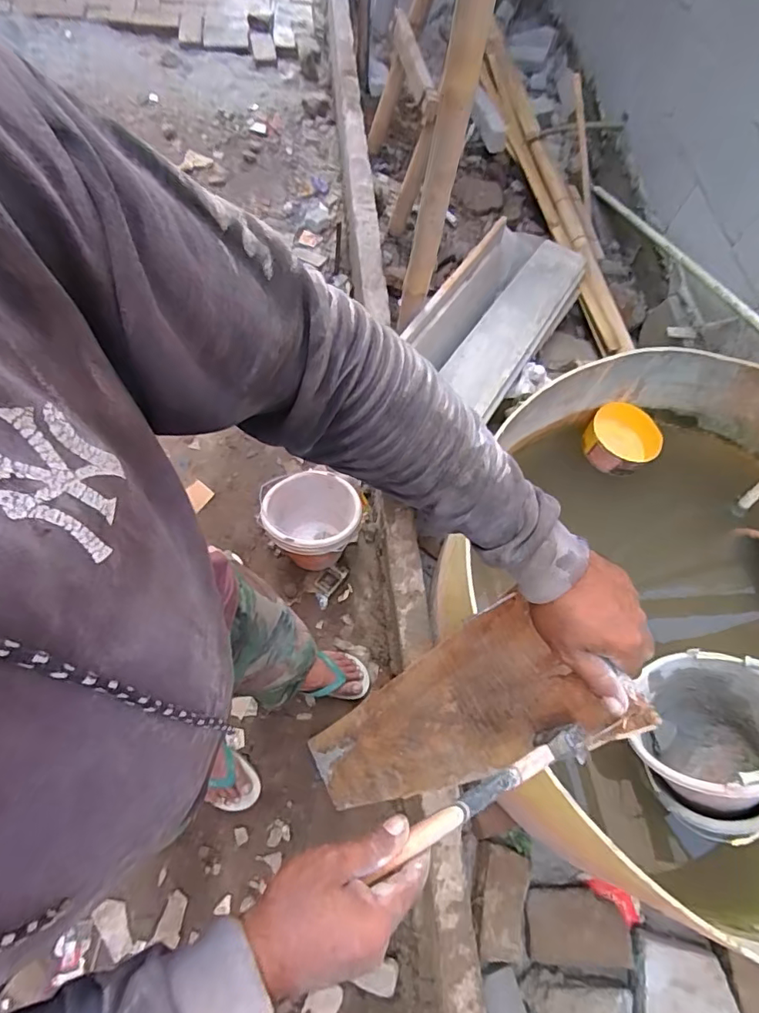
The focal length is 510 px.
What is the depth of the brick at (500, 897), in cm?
102.5
